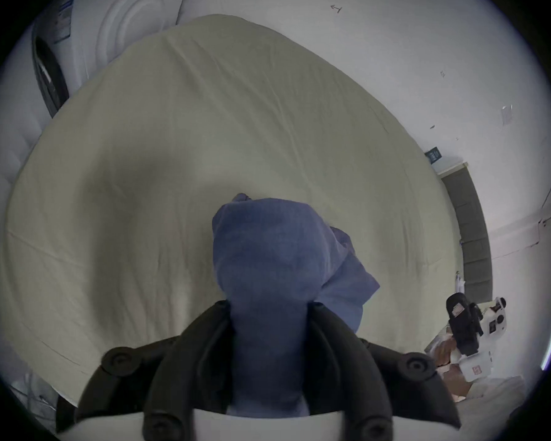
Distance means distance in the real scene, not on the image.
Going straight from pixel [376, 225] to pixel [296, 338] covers 278 mm.
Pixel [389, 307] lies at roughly 265 mm from the camera.
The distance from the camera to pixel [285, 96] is 271 mm.
